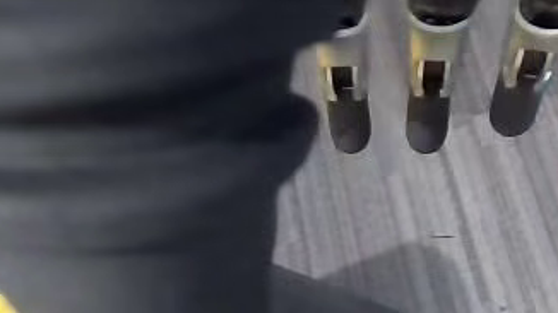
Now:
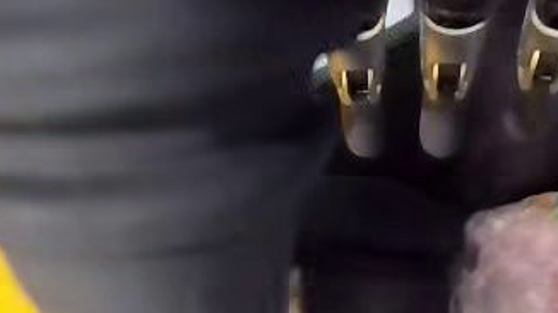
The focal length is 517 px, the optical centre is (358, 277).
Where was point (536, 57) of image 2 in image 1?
on the gripper
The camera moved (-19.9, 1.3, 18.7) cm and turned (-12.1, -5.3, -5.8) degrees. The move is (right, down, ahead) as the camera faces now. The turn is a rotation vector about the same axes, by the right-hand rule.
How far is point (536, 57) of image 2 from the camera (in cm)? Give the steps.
Match in image 1: it moves with the camera, so can't triangulate
Depth by eye ≈ 12.7 cm
